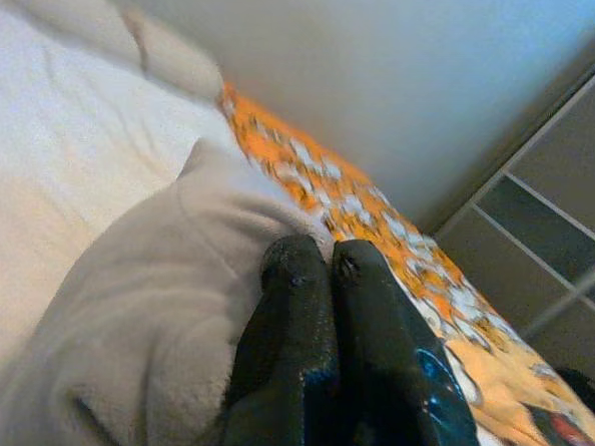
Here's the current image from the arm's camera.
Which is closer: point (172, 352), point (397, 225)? point (172, 352)
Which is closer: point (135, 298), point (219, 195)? point (135, 298)
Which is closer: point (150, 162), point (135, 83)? point (150, 162)
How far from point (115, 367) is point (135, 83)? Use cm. 87.5
